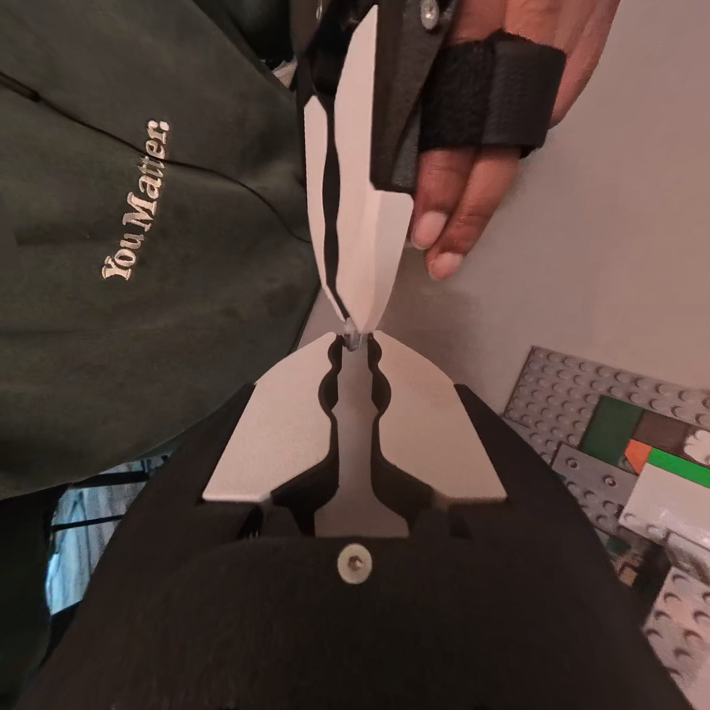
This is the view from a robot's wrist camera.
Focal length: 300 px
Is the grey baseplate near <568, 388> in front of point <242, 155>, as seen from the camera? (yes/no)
Yes
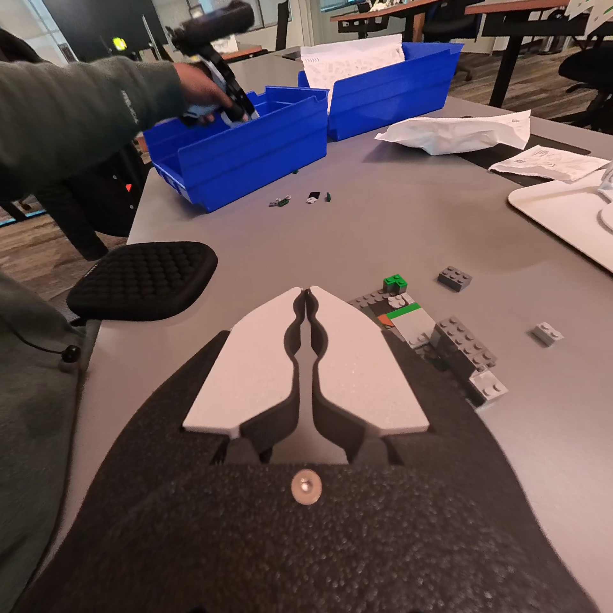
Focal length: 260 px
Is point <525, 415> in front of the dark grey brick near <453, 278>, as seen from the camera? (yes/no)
Yes
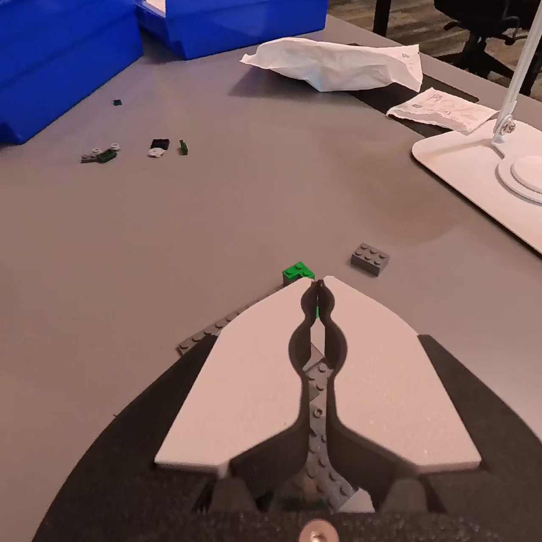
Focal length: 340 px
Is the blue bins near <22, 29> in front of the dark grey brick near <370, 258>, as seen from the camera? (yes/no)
No
